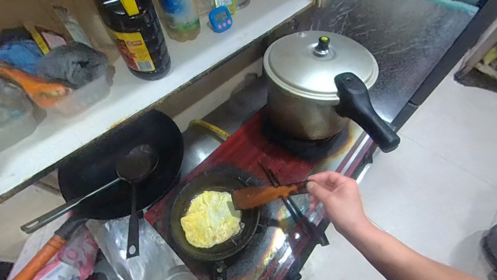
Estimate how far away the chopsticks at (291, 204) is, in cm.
62.7
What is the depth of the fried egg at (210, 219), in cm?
54.9
